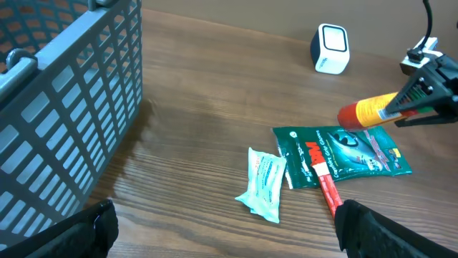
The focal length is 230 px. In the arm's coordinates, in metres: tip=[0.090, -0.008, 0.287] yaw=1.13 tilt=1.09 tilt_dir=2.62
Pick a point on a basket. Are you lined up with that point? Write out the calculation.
Basket: pixel (70, 40)
Going straight down, the gripper lands: below the image
Error right in the image ≈ -0.127 m
Error up in the image ≈ 0.139 m
Image right, in the arm's axes = (cos(yaw), sin(yaw)) = (cos(1.13), sin(1.13)) = (0.427, 0.904)
Image up, in the arm's axes = (-sin(yaw), cos(yaw)) = (-0.904, 0.427)
Move = error right * image right + error up * image up = -0.127 * (0.427, 0.904) + 0.139 * (-0.904, 0.427) = (-0.180, -0.055) m
Goal = tip + move = (0.090, -0.008) + (-0.180, -0.055) = (-0.090, -0.063) m
Distance to move = sqrt((-0.180)^2 + (-0.055)^2) = 0.188 m
Lined up (within 0.02 m)? 0.188 >= 0.02, so no
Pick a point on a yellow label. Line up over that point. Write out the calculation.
Yellow label: pixel (373, 115)
Going straight down, the gripper lands: below the image
Error right in the image ≈ 0.287 m
Error up in the image ≈ 0.236 m
Image right, in the arm's axes = (cos(yaw), sin(yaw)) = (cos(1.13), sin(1.13)) = (0.427, 0.904)
Image up, in the arm's axes = (-sin(yaw), cos(yaw)) = (-0.904, 0.427)
Move = error right * image right + error up * image up = 0.287 * (0.427, 0.904) + 0.236 * (-0.904, 0.427) = (-0.091, 0.360) m
Goal = tip + move = (0.090, -0.008) + (-0.091, 0.360) = (-0.001, 0.352) m
Distance to move = sqrt((-0.091)^2 + 0.360^2) = 0.371 m
Already lined up (within 0.02 m)? 0.371 >= 0.02, so no
